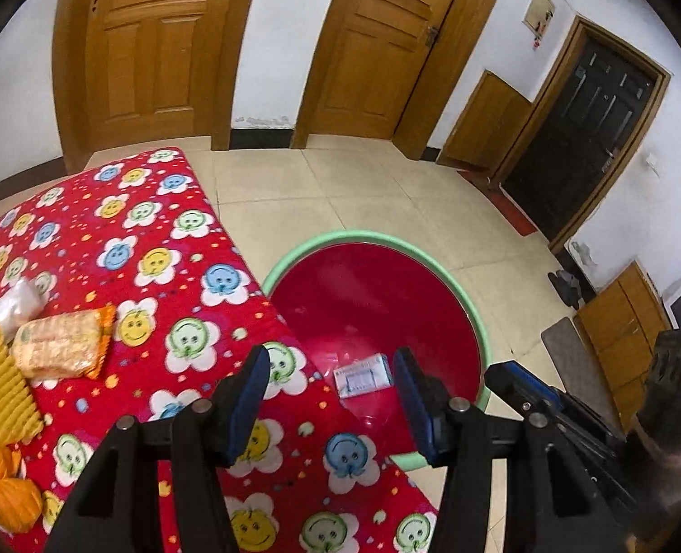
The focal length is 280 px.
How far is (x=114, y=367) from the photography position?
12.6 cm

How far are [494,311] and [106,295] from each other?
1.313 m

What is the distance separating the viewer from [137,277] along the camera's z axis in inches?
6.65

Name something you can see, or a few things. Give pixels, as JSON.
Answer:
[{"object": "white-blue packet", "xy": [363, 376]}, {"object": "clear bag", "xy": [15, 305]}, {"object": "orange biscuit pack", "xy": [62, 345]}]

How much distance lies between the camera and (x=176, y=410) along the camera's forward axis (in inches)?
5.03

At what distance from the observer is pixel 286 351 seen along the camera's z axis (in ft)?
0.568

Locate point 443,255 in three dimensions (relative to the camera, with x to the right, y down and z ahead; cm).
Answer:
(48.7, -9.8, 124.8)

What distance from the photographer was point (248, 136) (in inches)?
50.89

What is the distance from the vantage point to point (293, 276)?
28.5cm

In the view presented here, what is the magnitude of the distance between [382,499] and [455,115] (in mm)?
2126

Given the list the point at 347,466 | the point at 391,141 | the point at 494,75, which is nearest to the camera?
the point at 347,466

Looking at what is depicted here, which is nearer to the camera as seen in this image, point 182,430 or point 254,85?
point 182,430

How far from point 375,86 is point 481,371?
1865 millimetres

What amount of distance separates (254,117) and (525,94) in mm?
2114

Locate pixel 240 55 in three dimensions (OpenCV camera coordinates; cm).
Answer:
(-44.8, -100.7, 90.7)

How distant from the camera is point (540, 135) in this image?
172.5cm

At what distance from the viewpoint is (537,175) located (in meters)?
1.864

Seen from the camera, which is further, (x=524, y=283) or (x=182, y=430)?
(x=524, y=283)
